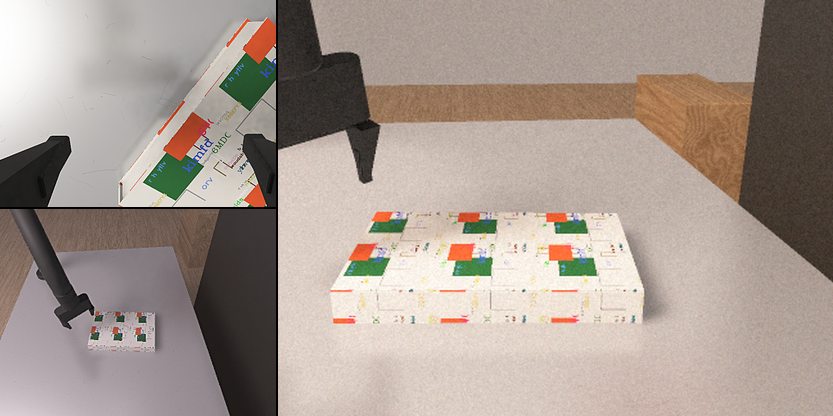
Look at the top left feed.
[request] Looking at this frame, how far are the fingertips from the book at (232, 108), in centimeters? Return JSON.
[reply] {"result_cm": 7.4}
